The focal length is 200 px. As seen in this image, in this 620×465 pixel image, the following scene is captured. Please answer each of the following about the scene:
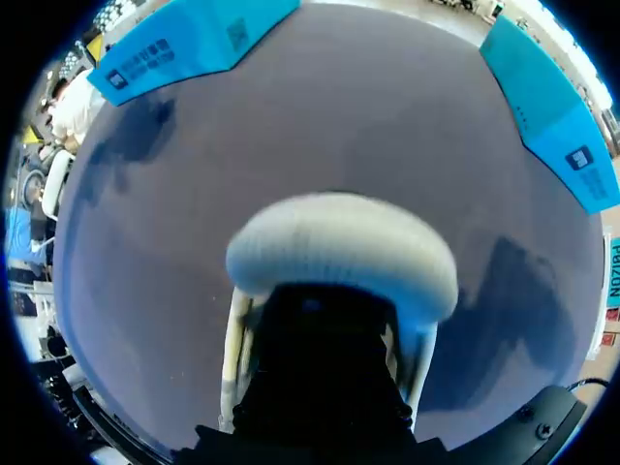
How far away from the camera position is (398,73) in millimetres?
168

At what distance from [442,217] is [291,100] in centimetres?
17.3

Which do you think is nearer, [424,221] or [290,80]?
[424,221]

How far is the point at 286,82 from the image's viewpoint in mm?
167

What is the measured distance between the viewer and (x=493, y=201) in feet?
0.480

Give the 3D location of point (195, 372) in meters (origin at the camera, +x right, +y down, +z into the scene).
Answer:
(-0.119, 0.124, 0.130)

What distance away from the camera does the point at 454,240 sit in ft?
0.467

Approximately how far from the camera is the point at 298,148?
0.154 meters

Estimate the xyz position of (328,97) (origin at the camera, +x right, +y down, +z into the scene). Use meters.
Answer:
(0.005, -0.135, 0.162)

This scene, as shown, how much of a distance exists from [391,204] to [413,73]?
18.6 centimetres

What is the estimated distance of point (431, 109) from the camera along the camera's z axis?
160 millimetres

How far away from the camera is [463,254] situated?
5.54 inches

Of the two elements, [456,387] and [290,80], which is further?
[290,80]

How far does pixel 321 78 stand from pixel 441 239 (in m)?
0.195

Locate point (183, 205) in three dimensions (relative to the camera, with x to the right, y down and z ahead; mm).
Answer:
(-125, -29, 150)

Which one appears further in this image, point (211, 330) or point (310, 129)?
point (310, 129)

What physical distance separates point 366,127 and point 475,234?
5.27 inches

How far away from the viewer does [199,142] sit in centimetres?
15.9

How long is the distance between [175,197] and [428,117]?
0.257 metres

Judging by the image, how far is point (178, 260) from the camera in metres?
0.144

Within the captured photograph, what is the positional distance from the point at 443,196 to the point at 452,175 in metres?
0.026
